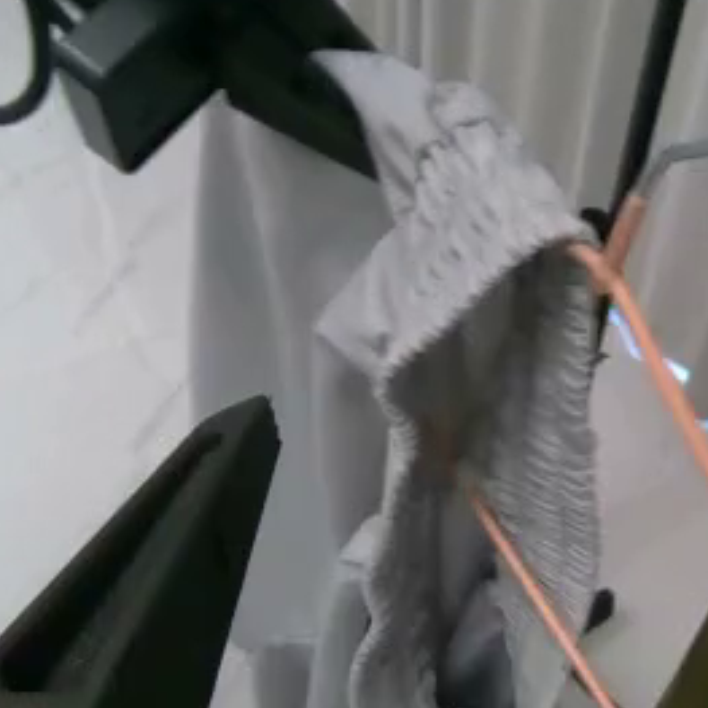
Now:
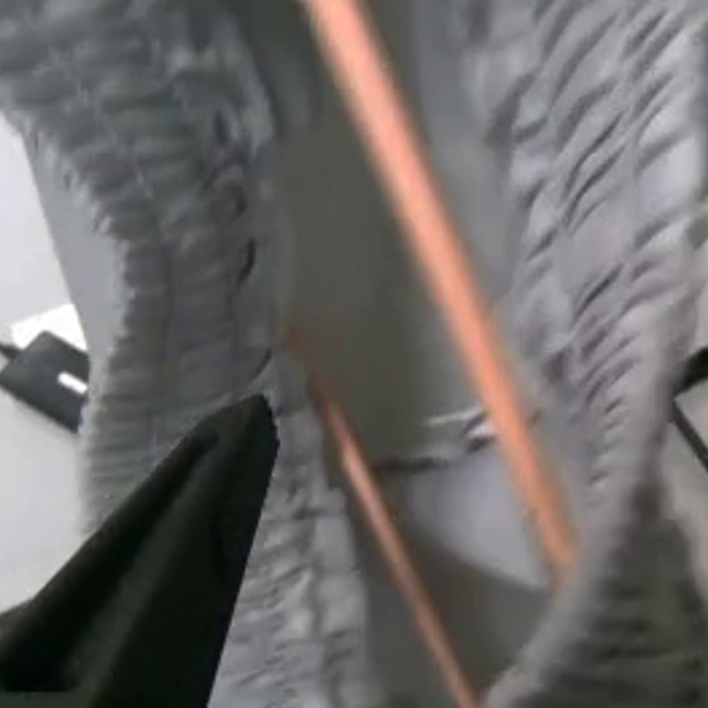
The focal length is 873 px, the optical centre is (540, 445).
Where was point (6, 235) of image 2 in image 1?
out of view
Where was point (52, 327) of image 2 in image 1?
out of view
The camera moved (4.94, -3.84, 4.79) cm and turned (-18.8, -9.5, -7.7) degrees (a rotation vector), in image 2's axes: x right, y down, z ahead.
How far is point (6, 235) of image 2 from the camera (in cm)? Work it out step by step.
In image 1: out of view, so can't triangulate
Estimated depth ≈ 126.3 cm
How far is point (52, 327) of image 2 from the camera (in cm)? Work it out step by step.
In image 1: out of view, so can't triangulate
Estimated depth ≈ 121.3 cm
